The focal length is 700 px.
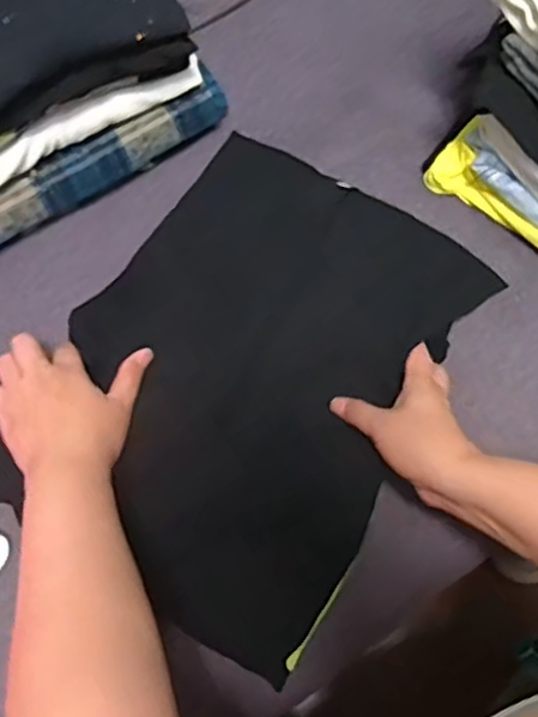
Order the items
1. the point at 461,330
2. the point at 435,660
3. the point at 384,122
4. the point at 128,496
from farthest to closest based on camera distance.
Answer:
the point at 435,660, the point at 384,122, the point at 461,330, the point at 128,496

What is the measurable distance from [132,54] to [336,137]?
243mm

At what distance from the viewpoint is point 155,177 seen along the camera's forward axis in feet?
2.379

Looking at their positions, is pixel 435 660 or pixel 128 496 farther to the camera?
pixel 435 660

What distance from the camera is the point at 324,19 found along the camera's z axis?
31.59 inches

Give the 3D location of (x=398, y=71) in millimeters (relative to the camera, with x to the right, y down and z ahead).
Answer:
(140, -311, 777)

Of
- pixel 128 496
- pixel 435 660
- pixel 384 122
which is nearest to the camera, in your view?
pixel 128 496

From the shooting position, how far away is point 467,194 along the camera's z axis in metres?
0.679

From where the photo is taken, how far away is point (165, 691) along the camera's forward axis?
36.8cm

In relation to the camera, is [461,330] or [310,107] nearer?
[461,330]

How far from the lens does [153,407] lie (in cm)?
58.3

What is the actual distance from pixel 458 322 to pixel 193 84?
1.094 ft

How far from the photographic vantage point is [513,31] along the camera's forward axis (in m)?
0.557

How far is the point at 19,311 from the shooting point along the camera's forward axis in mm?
656

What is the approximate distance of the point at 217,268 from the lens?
0.643 meters

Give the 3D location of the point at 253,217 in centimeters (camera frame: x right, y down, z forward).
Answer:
(-1.5, -13.0, 65.8)

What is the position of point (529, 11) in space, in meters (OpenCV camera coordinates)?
(0.193, -0.257, 0.533)

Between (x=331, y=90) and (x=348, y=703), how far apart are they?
0.727 m

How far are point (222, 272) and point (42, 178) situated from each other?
0.183 meters

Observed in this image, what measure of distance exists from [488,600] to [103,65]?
0.757 meters

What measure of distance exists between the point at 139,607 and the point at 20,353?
256 millimetres

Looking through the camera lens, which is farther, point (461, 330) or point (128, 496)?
point (461, 330)

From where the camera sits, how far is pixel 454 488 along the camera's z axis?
0.487 metres
